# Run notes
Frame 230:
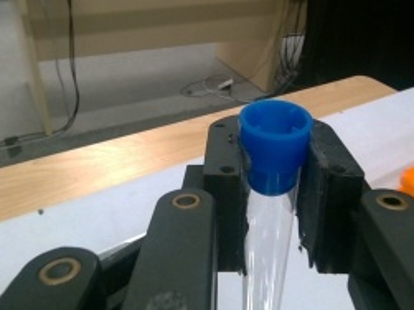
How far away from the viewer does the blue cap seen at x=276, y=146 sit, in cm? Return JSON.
{"estimate_cm": 9}
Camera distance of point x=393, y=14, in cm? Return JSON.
{"estimate_cm": 122}
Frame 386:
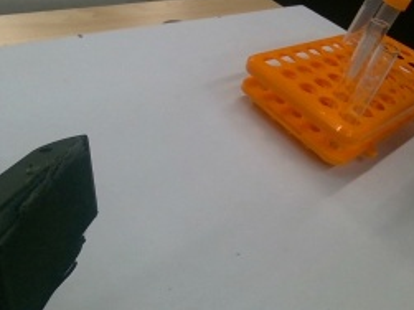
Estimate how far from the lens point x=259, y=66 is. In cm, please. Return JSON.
{"estimate_cm": 31}
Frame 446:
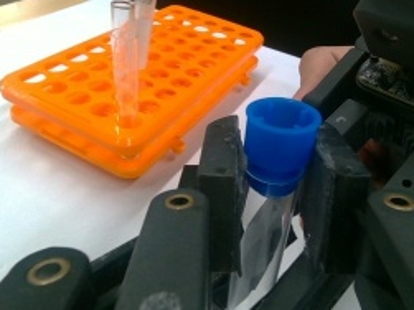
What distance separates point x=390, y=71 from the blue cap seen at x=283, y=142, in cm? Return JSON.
{"estimate_cm": 8}
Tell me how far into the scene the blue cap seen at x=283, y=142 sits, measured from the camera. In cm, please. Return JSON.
{"estimate_cm": 8}
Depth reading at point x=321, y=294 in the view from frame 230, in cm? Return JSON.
{"estimate_cm": 27}
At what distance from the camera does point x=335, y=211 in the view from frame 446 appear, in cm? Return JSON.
{"estimate_cm": 8}
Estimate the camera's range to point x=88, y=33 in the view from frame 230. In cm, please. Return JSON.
{"estimate_cm": 142}
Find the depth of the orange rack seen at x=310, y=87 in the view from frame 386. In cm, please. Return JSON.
{"estimate_cm": 31}
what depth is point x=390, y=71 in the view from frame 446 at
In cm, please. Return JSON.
{"estimate_cm": 14}
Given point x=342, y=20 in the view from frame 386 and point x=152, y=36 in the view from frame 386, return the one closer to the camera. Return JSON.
{"estimate": "point x=152, y=36 in the view from frame 386"}
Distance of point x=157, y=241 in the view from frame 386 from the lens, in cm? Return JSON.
{"estimate_cm": 23}
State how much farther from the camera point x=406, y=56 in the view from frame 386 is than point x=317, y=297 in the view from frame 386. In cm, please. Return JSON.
{"estimate_cm": 19}
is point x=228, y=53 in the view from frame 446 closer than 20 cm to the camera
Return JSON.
{"estimate": false}
